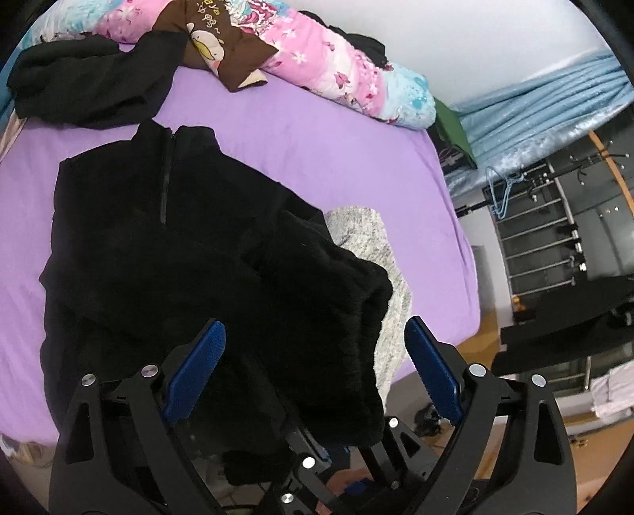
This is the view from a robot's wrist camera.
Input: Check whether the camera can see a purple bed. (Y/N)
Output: Y
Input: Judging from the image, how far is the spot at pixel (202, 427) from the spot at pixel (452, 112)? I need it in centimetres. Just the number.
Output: 204.2
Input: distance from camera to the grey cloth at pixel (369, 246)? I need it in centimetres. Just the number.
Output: 49.9
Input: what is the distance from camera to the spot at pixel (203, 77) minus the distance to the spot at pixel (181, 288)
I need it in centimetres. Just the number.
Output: 17.3
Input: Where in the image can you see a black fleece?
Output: (159, 246)
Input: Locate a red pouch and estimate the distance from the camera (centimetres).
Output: not in the image
